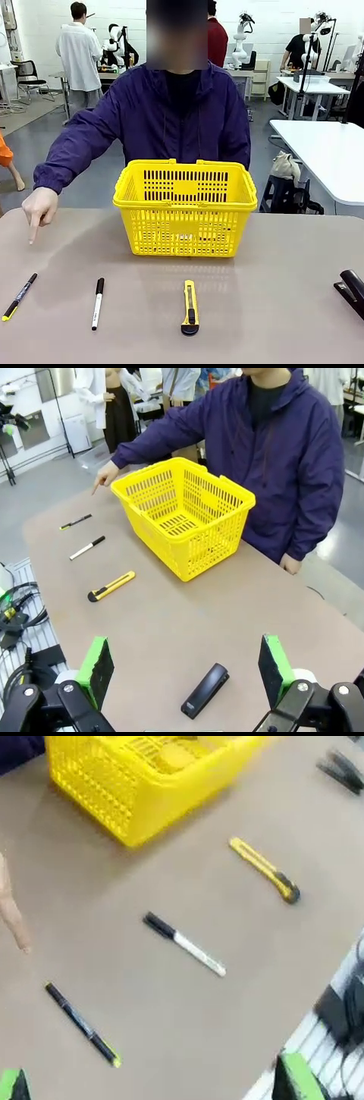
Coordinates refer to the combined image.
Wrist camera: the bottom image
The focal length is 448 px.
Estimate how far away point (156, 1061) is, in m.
0.531
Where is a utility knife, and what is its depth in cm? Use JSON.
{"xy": [265, 868], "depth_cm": 68.6}
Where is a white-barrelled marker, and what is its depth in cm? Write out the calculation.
Pixel: (184, 944)
Opposite edges: (144, 915), (225, 974)
Size in the image = sqrt((225 - 144)**2 + (974 - 915)**2) = 100 px
Actual size ~ 13.6 cm
Distance from the camera = focal length * actual size / size in the image = 448 * 13.6 / 100 = 60.9 cm
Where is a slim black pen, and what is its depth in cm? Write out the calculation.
Pixel: (83, 1026)
Opposite edges: (46, 984), (119, 1065)
Size in the image = sqrt((119 - 46)**2 + (1065 - 984)**2) = 109 px
Actual size ~ 13.2 cm
Distance from the camera = focal length * actual size / size in the image = 448 * 13.2 / 109 = 54.3 cm
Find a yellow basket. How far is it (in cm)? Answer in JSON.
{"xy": [100, 770], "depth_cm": 54.3}
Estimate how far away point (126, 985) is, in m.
0.566
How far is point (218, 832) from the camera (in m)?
0.711
